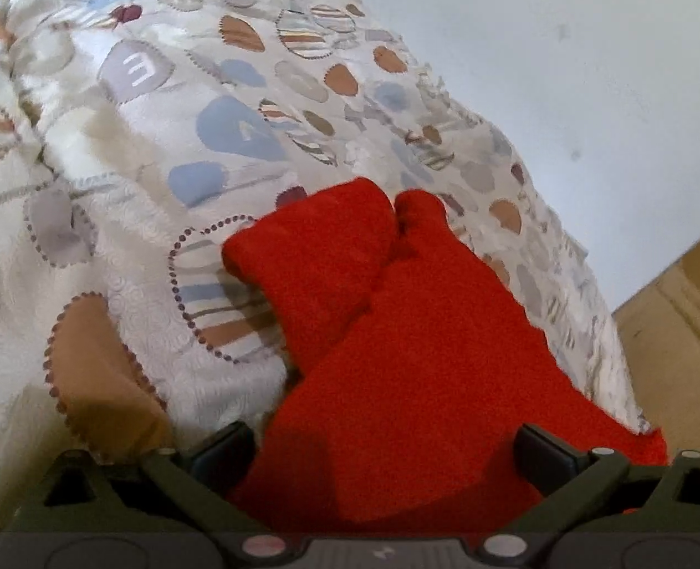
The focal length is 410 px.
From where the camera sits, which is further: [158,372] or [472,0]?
[472,0]

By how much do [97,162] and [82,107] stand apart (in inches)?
2.17

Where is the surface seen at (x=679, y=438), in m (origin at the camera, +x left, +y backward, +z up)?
(-0.869, -0.770, -0.388)

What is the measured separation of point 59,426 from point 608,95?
1658mm

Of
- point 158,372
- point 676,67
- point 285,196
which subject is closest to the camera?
point 158,372

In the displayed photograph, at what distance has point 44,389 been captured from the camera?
0.313 feet

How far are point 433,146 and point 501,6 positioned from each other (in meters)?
1.105

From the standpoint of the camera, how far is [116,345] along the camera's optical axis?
0.406 ft

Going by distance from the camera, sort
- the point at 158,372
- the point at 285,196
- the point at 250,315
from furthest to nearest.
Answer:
1. the point at 285,196
2. the point at 250,315
3. the point at 158,372

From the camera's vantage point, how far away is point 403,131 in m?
0.522

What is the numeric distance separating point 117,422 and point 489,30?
1.569m

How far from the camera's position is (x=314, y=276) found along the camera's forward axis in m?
0.178

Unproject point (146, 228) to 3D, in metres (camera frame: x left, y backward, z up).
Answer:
(0.091, -0.166, 0.027)

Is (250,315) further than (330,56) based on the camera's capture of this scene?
No

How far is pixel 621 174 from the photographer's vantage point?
1.258 metres

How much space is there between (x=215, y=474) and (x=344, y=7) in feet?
2.363

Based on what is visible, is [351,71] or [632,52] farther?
[632,52]

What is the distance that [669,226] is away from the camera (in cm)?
125.0

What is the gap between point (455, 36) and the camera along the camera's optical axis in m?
1.258

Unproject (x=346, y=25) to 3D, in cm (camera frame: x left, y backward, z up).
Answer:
(1.4, -56.0, 41.2)

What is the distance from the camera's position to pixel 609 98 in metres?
1.175

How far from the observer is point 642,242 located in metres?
1.311

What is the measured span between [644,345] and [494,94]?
103.6 centimetres
